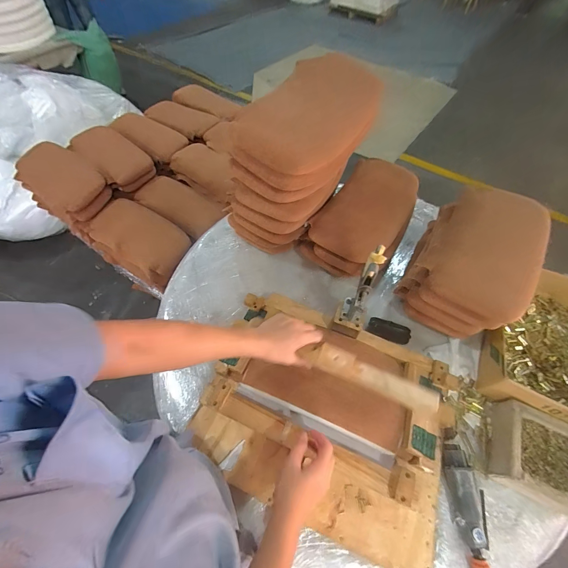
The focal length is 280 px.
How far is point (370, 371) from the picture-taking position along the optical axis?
22.30 inches

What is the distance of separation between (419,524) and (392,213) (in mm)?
704

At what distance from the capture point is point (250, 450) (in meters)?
0.605

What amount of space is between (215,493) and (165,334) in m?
0.234

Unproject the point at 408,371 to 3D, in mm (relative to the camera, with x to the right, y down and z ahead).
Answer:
(305, 214, 683)

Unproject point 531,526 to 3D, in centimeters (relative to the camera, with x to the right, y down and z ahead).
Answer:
(51.2, 50.1, 57.7)

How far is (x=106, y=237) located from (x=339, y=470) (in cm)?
126.4

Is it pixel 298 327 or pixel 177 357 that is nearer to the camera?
pixel 177 357

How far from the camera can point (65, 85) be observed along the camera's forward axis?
2.038m

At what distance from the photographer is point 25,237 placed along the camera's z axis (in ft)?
5.980

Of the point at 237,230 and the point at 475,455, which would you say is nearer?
the point at 475,455

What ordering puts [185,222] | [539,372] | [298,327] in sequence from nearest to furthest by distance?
[298,327], [539,372], [185,222]

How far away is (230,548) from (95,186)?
1480mm

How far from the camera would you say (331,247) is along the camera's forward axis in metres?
0.757

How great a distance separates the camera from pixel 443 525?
0.567 metres

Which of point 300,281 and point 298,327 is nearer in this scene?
point 298,327

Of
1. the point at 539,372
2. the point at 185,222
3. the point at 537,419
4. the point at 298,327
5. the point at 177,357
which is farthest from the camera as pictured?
the point at 185,222

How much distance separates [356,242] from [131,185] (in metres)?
1.214

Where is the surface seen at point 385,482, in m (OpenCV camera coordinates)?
(0.205, 0.400, 0.563)

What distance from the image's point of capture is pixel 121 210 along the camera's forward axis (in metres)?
1.296

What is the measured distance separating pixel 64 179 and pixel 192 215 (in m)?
0.647

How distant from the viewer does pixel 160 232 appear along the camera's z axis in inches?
48.39

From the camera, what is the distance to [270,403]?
63.8cm
